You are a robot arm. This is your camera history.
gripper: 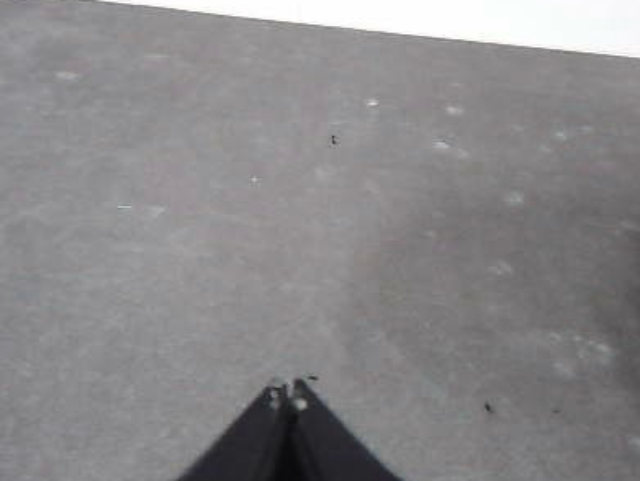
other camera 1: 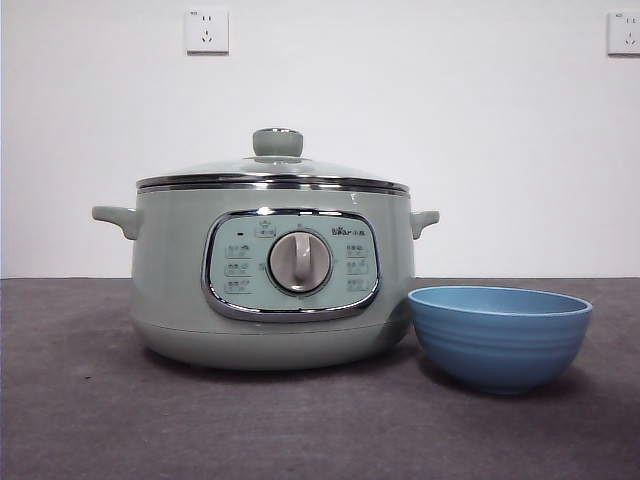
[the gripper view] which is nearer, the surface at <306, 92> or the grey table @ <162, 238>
the grey table @ <162, 238>

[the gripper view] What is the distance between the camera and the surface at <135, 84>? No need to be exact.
57 cm

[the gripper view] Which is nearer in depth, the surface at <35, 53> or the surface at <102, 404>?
the surface at <102, 404>

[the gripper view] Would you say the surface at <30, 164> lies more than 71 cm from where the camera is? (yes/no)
no

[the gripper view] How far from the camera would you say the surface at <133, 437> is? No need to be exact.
27 cm

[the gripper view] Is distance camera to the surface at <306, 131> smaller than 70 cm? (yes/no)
yes

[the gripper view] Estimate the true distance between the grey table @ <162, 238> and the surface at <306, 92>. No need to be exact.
25 cm

